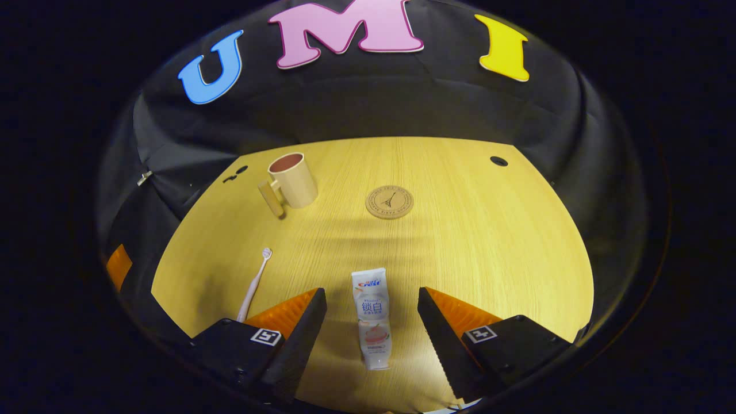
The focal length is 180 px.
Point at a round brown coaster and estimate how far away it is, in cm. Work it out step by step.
Location: (389, 201)
Edges: (365, 202), (412, 202)
Size in pixels = 412 − 365 = 47 px
True size ≈ 9.3 cm
Distance = focal length × true size ÷ size in pixels = 180 × 9.3 ÷ 47 = 35.6 cm
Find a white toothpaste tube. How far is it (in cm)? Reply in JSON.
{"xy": [372, 319], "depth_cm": 20.0}
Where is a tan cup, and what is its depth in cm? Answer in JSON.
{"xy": [292, 180], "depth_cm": 33.3}
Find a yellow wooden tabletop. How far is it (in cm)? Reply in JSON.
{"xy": [489, 241], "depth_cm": 26.3}
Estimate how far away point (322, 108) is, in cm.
45.9
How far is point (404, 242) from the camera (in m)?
0.29
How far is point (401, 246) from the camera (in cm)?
28.7
